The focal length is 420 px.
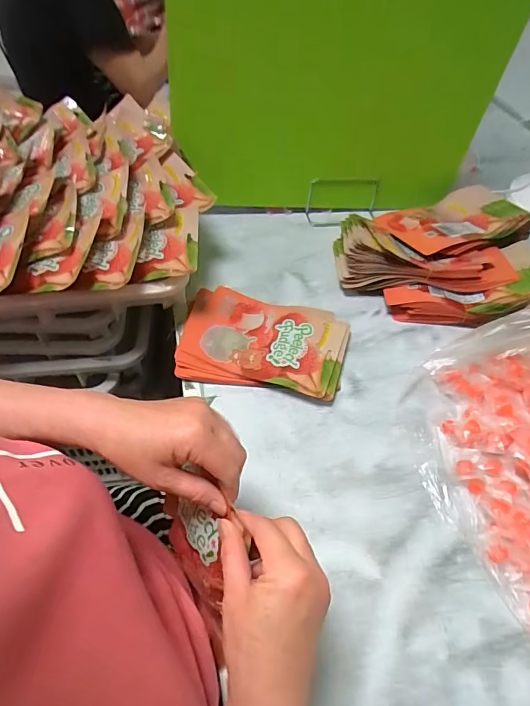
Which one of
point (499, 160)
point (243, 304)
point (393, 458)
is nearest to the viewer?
point (393, 458)

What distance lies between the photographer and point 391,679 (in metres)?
0.423

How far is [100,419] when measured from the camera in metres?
0.337

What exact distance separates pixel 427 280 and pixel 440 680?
0.559 meters

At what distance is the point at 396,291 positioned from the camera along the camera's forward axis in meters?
0.736

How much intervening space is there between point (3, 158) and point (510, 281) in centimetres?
88.6

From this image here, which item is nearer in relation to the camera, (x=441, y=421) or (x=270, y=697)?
(x=270, y=697)

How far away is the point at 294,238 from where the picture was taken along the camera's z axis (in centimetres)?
84.5

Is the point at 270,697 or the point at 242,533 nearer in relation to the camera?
the point at 270,697

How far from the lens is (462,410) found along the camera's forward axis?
24.41 inches

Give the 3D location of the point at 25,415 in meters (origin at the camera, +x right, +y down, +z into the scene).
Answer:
(-0.198, 0.051, 0.348)

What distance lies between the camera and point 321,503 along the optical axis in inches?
20.76

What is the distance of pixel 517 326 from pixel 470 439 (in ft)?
0.534

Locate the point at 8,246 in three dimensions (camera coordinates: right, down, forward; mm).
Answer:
(-345, -144, 565)

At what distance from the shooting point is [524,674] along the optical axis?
43.3cm

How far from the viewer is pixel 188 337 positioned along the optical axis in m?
0.649

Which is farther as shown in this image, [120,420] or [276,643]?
[120,420]

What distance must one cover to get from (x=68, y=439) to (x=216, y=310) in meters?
0.393

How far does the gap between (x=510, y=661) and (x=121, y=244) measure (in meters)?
0.682

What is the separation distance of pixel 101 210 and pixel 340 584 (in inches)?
23.92

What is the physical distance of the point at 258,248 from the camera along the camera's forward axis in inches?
32.29

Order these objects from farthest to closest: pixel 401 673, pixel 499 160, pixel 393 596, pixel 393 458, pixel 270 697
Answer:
pixel 499 160 > pixel 393 458 > pixel 393 596 > pixel 401 673 > pixel 270 697

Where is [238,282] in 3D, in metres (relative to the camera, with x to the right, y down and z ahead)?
(-0.049, -0.131, 0.773)
